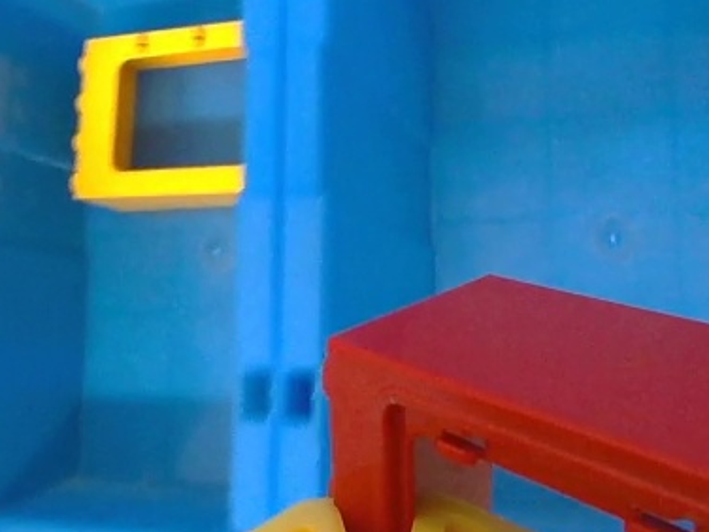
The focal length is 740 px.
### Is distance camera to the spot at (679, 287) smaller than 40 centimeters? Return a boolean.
true

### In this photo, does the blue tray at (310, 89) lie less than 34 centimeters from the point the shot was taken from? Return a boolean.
true

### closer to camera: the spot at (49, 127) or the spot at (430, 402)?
the spot at (430, 402)

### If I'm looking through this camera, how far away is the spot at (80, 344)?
roughly 31.4 centimeters

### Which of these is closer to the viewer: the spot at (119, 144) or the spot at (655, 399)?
the spot at (655, 399)

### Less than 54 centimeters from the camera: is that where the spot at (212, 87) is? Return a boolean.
true

